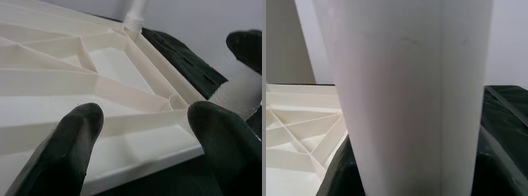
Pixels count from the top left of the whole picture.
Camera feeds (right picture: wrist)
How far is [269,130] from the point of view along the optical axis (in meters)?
0.255

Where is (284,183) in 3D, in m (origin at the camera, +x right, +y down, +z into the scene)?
(-0.125, 0.097, 0.184)

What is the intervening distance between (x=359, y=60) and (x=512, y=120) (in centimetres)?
41.0

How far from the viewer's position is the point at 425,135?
5.1 cm

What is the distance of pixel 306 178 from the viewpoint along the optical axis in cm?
19.0

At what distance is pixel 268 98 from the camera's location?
1.207 feet

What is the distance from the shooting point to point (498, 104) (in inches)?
16.48

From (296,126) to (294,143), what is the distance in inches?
1.68

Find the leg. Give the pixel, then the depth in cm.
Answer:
(409, 94), 4.7 cm

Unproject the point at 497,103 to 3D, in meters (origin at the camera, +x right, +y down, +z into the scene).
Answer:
(0.254, 0.018, 0.419)

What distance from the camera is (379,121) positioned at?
0.169ft

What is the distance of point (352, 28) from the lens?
0.145ft

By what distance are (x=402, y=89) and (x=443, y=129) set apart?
1.9cm

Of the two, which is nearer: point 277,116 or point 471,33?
point 471,33

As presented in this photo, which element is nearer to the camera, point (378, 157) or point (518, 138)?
point (378, 157)

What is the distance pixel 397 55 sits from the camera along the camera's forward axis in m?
0.044
